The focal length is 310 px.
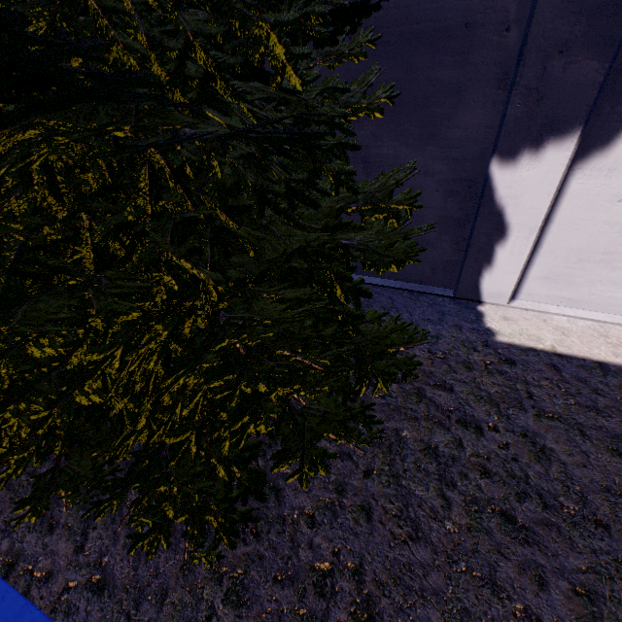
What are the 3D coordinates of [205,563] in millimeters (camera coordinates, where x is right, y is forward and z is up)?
(-988, 2914, -2363)

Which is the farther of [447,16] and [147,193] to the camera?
[447,16]

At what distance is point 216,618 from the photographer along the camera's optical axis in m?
3.15

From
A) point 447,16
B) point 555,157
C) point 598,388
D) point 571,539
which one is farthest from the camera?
point 598,388

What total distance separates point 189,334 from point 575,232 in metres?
5.90

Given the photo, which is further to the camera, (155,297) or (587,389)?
(587,389)

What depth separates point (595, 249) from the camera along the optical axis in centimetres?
497

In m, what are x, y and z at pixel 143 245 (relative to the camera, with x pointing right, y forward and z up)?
(-1.34, 2.48, 0.52)

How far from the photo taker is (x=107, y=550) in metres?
3.67

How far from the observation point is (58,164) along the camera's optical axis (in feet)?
6.52

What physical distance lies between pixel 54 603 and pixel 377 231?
18.8 feet

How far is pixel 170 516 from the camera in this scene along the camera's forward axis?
2602 mm

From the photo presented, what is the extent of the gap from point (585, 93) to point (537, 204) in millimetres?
1385

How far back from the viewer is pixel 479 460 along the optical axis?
13.2 feet

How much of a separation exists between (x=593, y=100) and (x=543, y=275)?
8.89 feet

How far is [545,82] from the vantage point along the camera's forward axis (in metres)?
3.82

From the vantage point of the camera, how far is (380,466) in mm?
4062

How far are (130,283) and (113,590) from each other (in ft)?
11.7

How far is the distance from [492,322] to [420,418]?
100 inches

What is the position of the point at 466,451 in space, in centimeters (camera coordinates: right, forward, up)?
(205, 411, -185)

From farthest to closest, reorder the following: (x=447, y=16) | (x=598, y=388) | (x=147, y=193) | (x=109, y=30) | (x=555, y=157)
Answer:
(x=598, y=388) → (x=555, y=157) → (x=447, y=16) → (x=147, y=193) → (x=109, y=30)

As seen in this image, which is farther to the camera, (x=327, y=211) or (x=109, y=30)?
(x=327, y=211)

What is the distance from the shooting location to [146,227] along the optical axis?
2.53 metres
